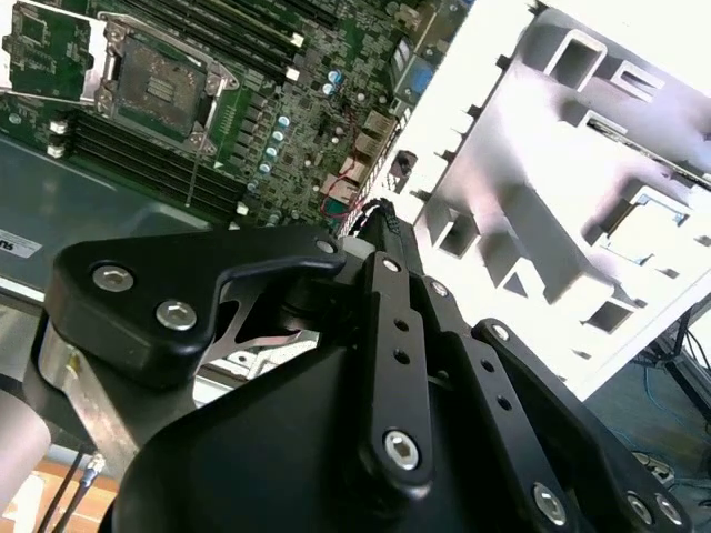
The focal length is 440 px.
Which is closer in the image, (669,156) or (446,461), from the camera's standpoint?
(446,461)

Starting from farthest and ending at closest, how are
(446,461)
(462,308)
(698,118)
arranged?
1. (462,308)
2. (698,118)
3. (446,461)

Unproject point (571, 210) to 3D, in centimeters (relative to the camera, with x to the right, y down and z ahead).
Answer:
(18.8, -4.5, 37.8)

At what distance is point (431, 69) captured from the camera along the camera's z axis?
0.205m

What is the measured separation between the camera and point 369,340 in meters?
0.088

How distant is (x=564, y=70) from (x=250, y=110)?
8.88 inches

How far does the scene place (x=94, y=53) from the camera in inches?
11.87

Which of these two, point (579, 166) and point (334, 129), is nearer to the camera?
point (334, 129)

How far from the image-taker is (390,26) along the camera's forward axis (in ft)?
0.976

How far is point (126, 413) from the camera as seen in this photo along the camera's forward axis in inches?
2.71

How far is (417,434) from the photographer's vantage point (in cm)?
6.9

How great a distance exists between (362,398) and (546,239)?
0.892ft

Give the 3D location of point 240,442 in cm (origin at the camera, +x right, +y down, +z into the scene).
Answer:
(-1.6, 2.6, 6.3)

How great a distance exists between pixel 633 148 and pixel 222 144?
32.3cm

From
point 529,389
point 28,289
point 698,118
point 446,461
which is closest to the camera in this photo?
point 446,461

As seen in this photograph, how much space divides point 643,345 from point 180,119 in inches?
19.60

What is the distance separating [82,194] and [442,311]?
1.065 feet

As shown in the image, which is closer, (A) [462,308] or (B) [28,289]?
(B) [28,289]

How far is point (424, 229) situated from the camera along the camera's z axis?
1.298ft

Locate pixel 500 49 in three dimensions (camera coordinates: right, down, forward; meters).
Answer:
(0.107, -0.156, 0.319)

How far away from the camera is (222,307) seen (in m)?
0.099

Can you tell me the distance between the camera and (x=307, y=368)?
3.22 inches

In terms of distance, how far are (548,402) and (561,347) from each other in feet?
1.349
